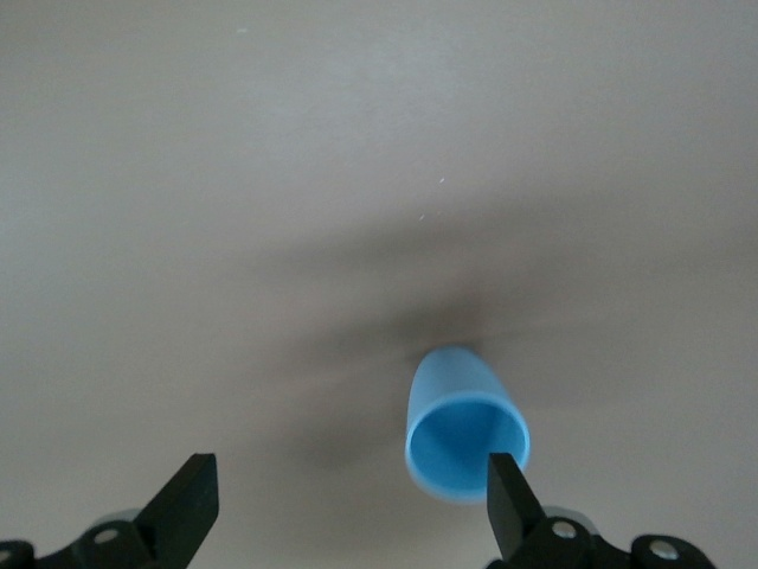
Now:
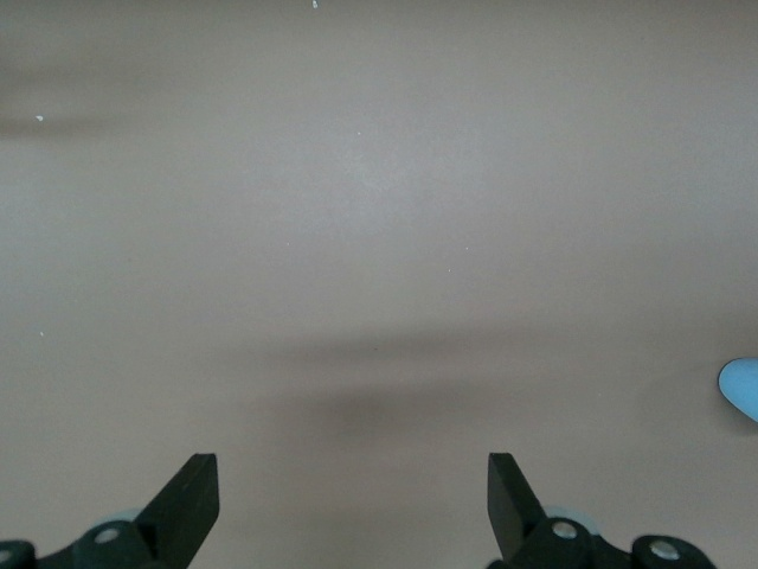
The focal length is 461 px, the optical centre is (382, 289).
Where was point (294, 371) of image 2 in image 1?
[240, 395]
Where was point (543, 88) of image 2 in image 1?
out of view
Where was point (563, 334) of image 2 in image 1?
[602, 282]
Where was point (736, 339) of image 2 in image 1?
out of view
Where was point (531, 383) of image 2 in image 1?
[564, 355]
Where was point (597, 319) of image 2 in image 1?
[651, 251]
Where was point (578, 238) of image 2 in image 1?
[611, 136]
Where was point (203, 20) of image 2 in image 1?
out of view
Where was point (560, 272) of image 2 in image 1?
[589, 192]
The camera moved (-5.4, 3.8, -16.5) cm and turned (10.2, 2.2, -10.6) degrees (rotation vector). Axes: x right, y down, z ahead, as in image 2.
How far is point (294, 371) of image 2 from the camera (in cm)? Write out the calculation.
Match in image 1: (240, 395)
Lens distortion: small
Corrected for the turn = (240, 395) rotated by (-10.2, -2.2, 10.6) degrees = (186, 455)
Disparity in x = 186 − 294 = -108 px
Pixels from centre = 186 − 382 = -196 px
Depth = (focal length × move right − pixels from centre × move ahead) / disparity = (461 × (-5.4) − (-196) × (-16.5)) / (-108) = (-2489.4 − 3234) / (-108) = -5723.4 / (-108) = 53.0 cm
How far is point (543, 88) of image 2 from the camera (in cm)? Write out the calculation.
Match in image 1: out of view, so can't triangulate
Depth ≈ 49.2 cm
